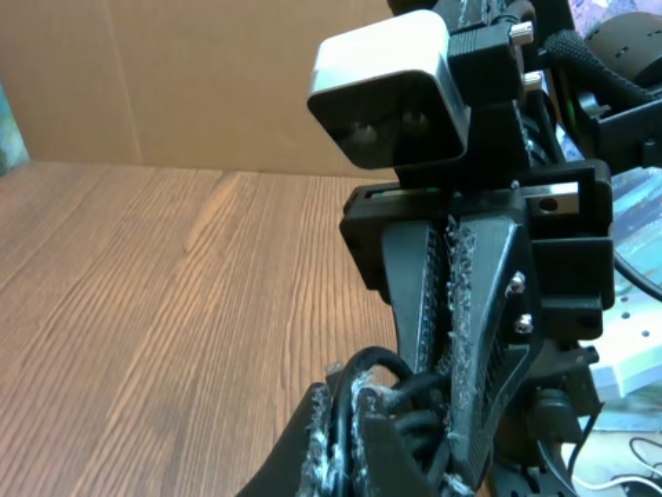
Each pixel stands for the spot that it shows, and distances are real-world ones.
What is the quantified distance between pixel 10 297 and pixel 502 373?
623 millimetres

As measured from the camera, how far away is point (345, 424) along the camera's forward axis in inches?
3.09

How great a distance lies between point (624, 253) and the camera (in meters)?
0.974

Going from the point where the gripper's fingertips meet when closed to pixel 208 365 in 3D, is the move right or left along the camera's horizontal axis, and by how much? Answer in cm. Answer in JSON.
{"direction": "left", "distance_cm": 13.7}

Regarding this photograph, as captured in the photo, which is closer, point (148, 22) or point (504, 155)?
point (504, 155)

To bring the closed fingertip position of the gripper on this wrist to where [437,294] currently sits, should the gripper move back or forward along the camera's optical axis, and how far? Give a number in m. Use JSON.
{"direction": "forward", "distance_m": 0.053}

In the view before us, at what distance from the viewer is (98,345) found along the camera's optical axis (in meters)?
0.516

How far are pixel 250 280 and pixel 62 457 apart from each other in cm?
28.2

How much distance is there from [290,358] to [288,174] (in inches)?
17.33

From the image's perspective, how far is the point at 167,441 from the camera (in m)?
0.428

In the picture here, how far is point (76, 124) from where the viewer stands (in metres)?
0.818

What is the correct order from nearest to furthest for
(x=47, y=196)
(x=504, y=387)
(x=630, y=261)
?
1. (x=504, y=387)
2. (x=47, y=196)
3. (x=630, y=261)

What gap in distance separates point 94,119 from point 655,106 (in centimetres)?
85.7

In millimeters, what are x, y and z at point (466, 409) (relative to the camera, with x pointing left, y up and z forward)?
(-38, -45, 122)

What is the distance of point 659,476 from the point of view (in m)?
1.252

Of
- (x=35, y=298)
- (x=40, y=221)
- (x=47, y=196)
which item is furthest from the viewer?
(x=47, y=196)

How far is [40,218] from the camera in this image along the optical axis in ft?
2.333

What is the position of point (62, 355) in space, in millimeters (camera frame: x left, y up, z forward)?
(295, -118, 504)

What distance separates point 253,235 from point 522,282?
1.911 feet

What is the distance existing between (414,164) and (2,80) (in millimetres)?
884

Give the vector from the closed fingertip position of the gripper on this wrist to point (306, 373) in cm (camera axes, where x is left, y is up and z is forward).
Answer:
(2.9, -10.3, 39.9)

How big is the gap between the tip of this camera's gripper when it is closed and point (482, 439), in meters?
0.055

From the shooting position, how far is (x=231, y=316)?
0.558 metres

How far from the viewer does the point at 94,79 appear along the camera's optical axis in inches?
30.28

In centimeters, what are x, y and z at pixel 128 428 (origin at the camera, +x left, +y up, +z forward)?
(19.4, -17.3, 43.7)

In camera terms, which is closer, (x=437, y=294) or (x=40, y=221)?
(x=437, y=294)

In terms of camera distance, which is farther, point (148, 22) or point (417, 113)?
point (148, 22)
